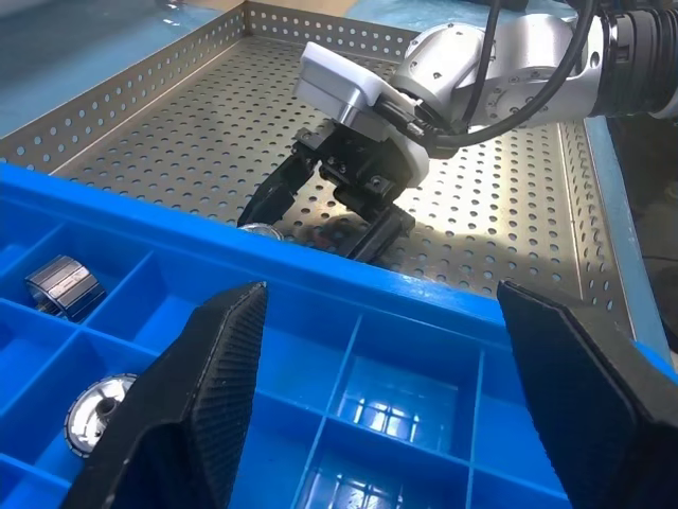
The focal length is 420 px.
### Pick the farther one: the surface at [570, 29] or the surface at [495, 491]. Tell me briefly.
The surface at [570, 29] is the farther one.

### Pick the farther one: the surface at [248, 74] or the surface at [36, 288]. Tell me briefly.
The surface at [248, 74] is the farther one.

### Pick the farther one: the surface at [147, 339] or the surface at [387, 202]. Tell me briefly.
The surface at [387, 202] is the farther one.

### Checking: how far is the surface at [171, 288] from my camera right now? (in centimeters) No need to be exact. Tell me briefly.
I'd say 23 cm.

